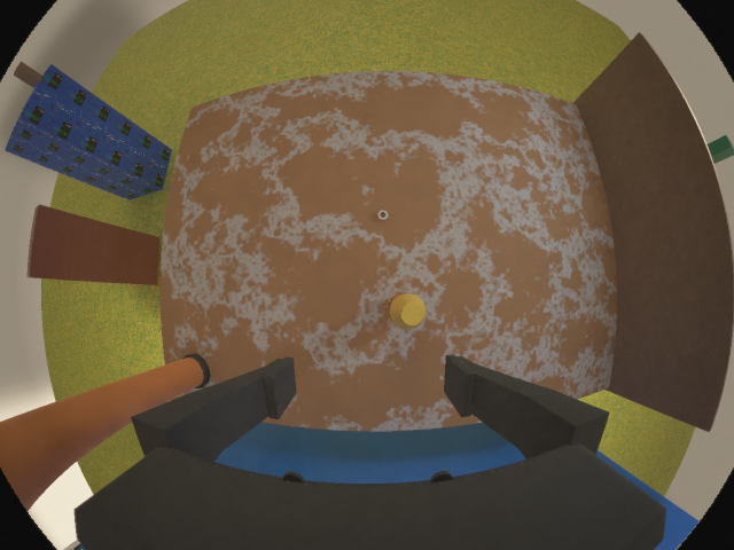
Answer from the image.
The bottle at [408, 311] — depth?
34.6 centimetres

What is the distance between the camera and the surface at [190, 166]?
56.2 centimetres

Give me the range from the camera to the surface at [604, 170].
48.4 centimetres

